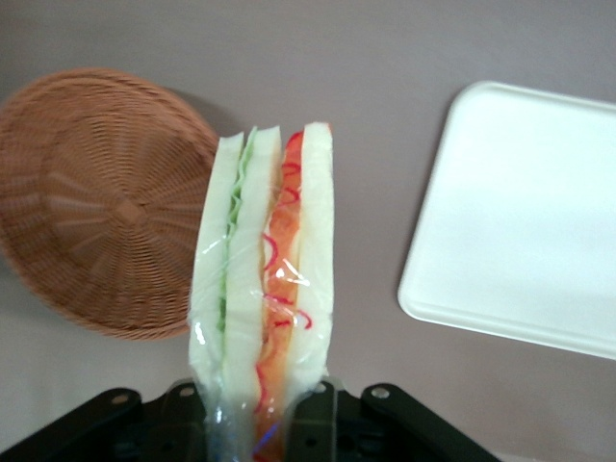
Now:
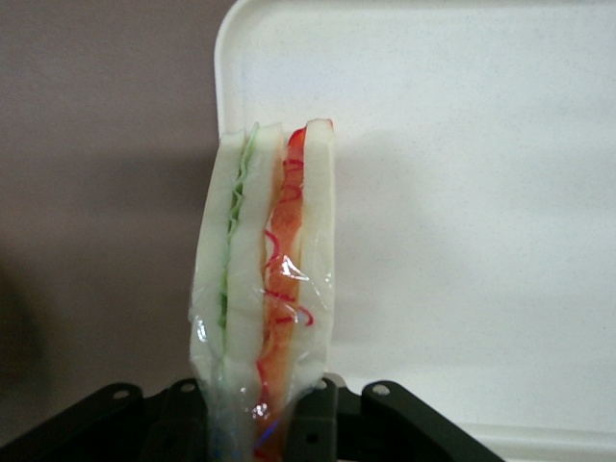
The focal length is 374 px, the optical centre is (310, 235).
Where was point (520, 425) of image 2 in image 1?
[546, 326]
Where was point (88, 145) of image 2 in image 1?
[361, 133]
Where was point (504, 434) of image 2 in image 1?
[537, 330]
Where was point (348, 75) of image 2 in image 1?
[513, 126]
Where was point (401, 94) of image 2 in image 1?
[536, 141]
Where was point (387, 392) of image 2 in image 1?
on the gripper
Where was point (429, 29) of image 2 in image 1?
[558, 113]
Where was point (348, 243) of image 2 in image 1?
[486, 210]
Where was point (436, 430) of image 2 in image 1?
on the gripper
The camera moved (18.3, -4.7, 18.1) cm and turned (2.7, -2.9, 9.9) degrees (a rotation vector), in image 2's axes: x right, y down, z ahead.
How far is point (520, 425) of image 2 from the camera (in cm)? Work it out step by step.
Match in image 1: (546, 326)
Lens distortion: small
Without the rotation = (546, 326) rotated by (-2.7, 2.9, -9.9) degrees = (590, 303)
Shift in y = 303 - 425 = -122 px
Pixels from centre = 303 - 235 = 68 px
Depth = (focal length * move down - pixels from centre * move ahead) / shift = (374 * (-4.7) - 68 * 18.1) / (-122) = (-1757.8 - 1230.8) / (-122) = -2988.6 / (-122) = 24.5 cm
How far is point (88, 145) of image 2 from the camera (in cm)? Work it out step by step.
Match in image 1: (361, 133)
Lens distortion: small
Without the rotation = (361, 133) rotated by (-2.7, 2.9, -9.9) degrees = (363, 142)
Shift in x = 363 - 88 = 275 px
Pixels from centre = 363 - 310 = 53 px
Depth = (focal length * move right - pixels from centre * move ahead) / shift = (374 * 18.3 - 53 * 18.1) / 275 = (6844.2 - 959.3) / 275 = 5884.9 / 275 = 21.4 cm
